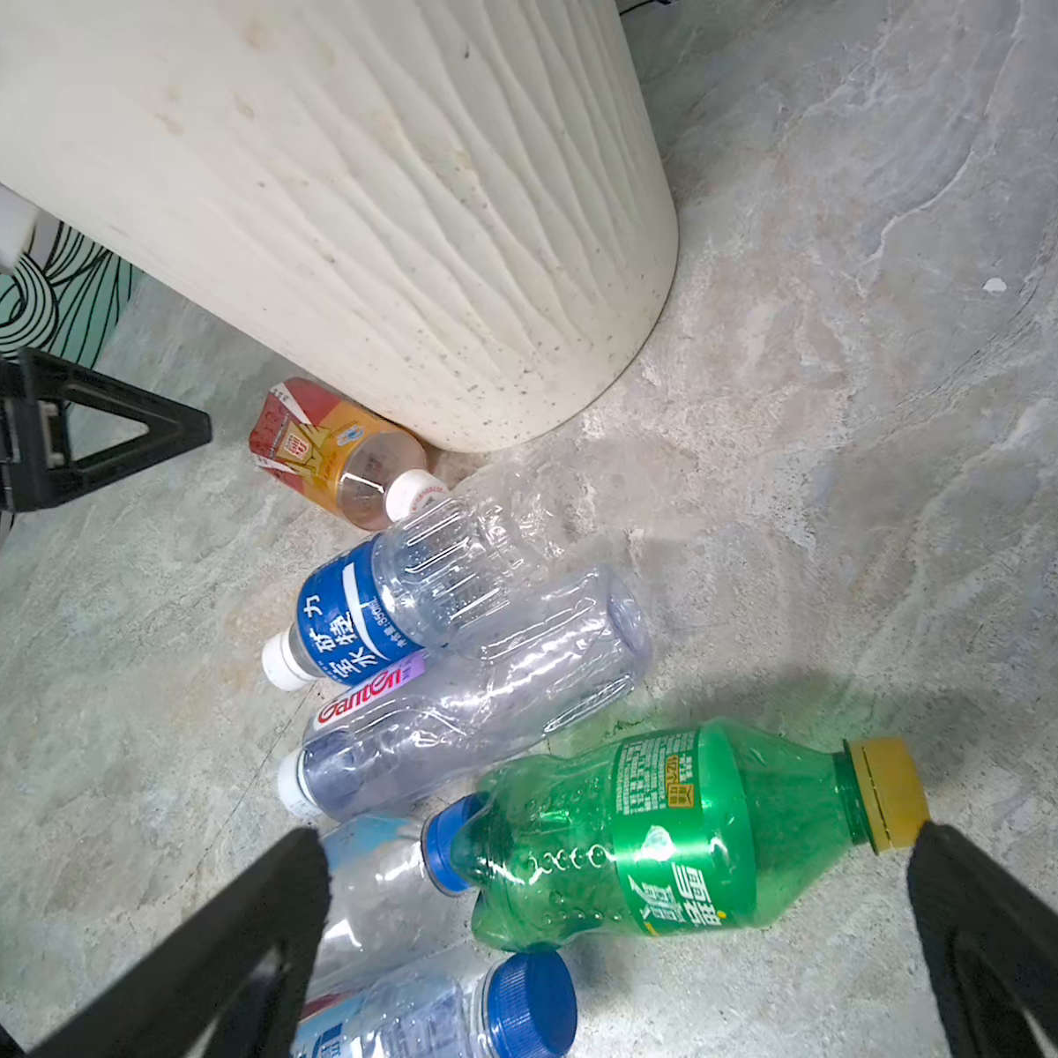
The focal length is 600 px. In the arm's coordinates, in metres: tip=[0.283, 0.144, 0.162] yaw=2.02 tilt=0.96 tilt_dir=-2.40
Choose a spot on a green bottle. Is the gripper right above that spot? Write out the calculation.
Green bottle: pixel (676, 831)
Where the gripper would land: (737, 838)
Gap right in the picture ≈ -0.018 m
Gap up in the picture ≈ 0.002 m
Picture right, in the arm's axes = (cos(yaw), sin(yaw)) = (cos(2.02), sin(2.02)) = (-0.434, 0.901)
Picture up, in the arm's axes = (-sin(yaw), cos(yaw)) = (-0.901, -0.434)
Move = gap right × picture right + gap up × picture up = -0.018 × (-0.434, 0.901) + 0.002 × (-0.901, -0.434) = (0.006, -0.017) m
Target = tip + move = (0.283, 0.144) + (0.006, -0.017) = (0.289, 0.127) m
Length of the move = √(0.006² + (-0.017)²) = 0.018 m
Lined up (within 0.02 m)? 0.018 < 0.02, so yes
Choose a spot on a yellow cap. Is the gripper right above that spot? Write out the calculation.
Yellow cap: pixel (894, 799)
Where the gripper would land: (737, 838)
Gap right in the picture ≈ 0.045 m
Gap up in the picture ≈ 0.009 m
Picture right, in the arm's axes = (cos(yaw), sin(yaw)) = (cos(2.02), sin(2.02)) = (-0.434, 0.901)
Picture up, in the arm's axes = (-sin(yaw), cos(yaw)) = (-0.901, -0.434)
Move = gap right × picture right + gap up × picture up = 0.045 × (-0.434, 0.901) + 0.009 × (-0.901, -0.434) = (-0.028, 0.037) m
Target = tip + move = (0.283, 0.144) + (-0.028, 0.037) = (0.255, 0.181) m
Length of the move = √((-0.028)² + 0.037²) = 0.046 m
Lined up (within 0.02 m)? 0.046 ≥ 0.02, so no
